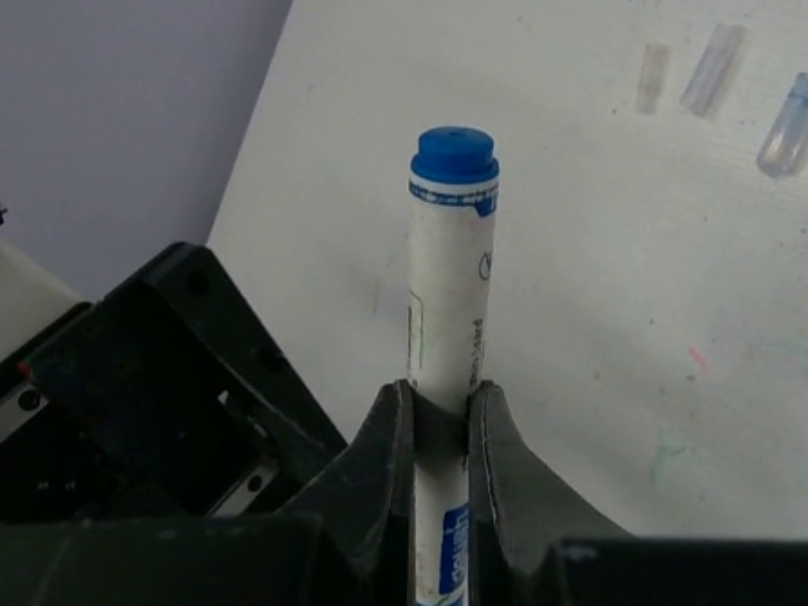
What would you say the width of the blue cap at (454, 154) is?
Somewhere near 1.3 cm.
